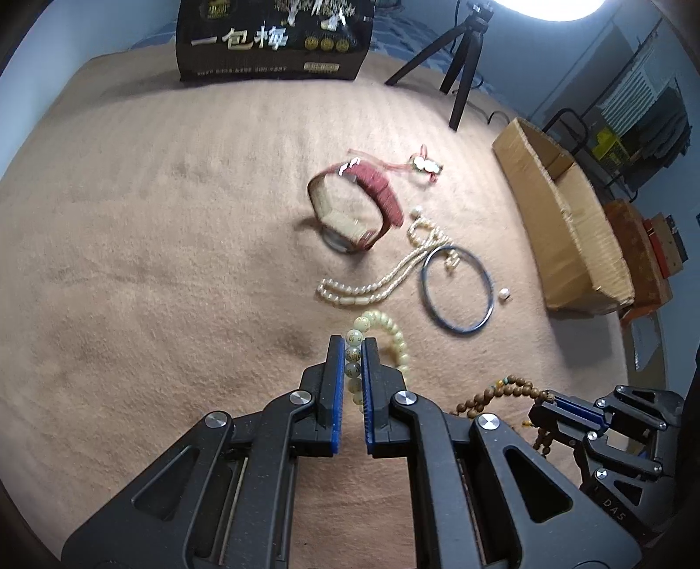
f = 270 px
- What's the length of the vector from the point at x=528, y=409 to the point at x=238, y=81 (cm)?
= 45.6
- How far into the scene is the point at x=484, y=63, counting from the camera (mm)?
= 1142
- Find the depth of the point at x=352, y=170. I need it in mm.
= 144
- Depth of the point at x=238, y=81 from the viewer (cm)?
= 23.6
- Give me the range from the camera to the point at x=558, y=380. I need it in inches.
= 7.8
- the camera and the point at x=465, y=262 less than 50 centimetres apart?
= Yes.
